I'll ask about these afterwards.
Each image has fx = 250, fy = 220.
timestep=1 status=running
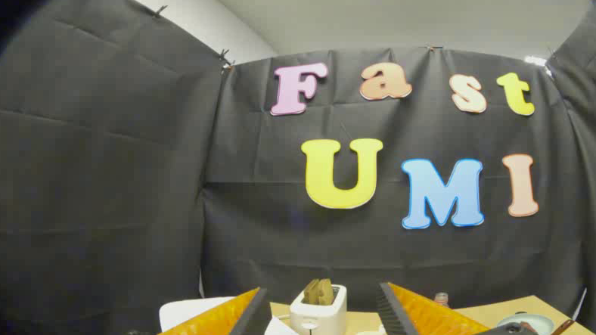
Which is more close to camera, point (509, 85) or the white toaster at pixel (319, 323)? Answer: Looking at point (509, 85) and the white toaster at pixel (319, 323), what sits nearer the lens is the white toaster at pixel (319, 323).
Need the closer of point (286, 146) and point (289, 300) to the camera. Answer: Of point (289, 300) and point (286, 146), the one nearer the lens is point (289, 300).
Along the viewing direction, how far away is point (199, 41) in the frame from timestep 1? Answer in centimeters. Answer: The distance from the camera to point (199, 41) in the frame from timestep 1 is 121.8 centimeters.
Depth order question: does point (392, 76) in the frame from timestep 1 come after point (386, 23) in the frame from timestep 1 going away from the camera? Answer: No.
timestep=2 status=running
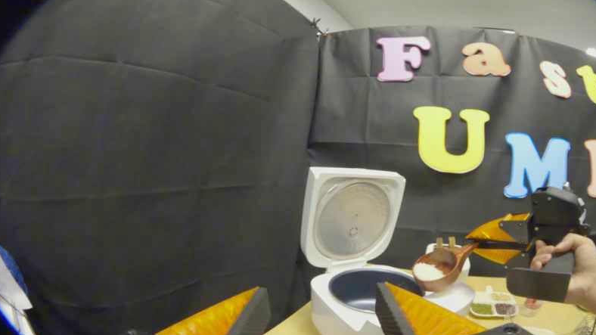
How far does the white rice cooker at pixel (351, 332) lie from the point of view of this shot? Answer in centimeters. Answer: From the viewpoint of this photo, the white rice cooker at pixel (351, 332) is 31.4 centimeters away.
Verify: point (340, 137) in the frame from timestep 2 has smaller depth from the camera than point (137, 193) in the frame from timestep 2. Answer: No.
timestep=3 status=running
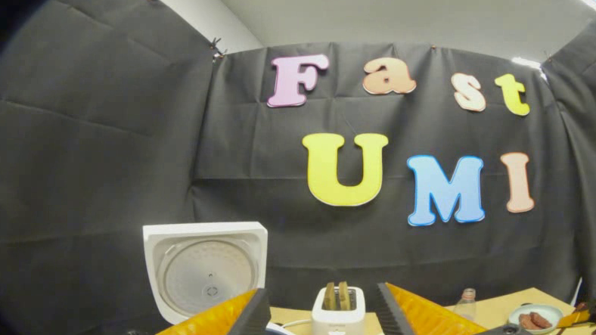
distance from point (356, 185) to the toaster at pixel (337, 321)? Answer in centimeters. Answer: The toaster at pixel (337, 321) lies at a distance from point (356, 185) of about 59.2 centimeters.
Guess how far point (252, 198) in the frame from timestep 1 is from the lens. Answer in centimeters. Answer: The distance between the lens and point (252, 198) in the frame from timestep 1 is 109.6 centimeters.
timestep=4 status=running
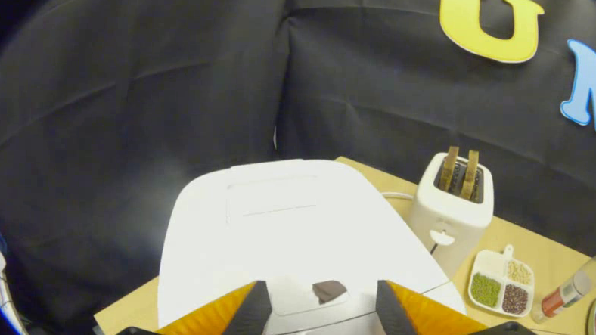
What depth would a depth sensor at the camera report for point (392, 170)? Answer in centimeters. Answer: Measured from the camera, point (392, 170) is 76.4 centimeters away.
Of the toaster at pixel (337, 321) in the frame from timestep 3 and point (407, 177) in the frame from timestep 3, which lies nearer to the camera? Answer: Between the toaster at pixel (337, 321) in the frame from timestep 3 and point (407, 177) in the frame from timestep 3, the one closer to the camera is the toaster at pixel (337, 321) in the frame from timestep 3.
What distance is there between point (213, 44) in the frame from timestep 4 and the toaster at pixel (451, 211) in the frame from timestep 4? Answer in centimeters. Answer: A string stretched from point (213, 44) in the frame from timestep 4 to the toaster at pixel (451, 211) in the frame from timestep 4 would measure 81.3 centimeters.
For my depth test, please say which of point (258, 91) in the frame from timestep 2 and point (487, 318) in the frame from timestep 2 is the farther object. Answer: Ranking point (258, 91) in the frame from timestep 2 and point (487, 318) in the frame from timestep 2 by depth, the farther comes out as point (258, 91) in the frame from timestep 2.
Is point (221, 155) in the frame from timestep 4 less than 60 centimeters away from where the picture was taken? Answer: No.
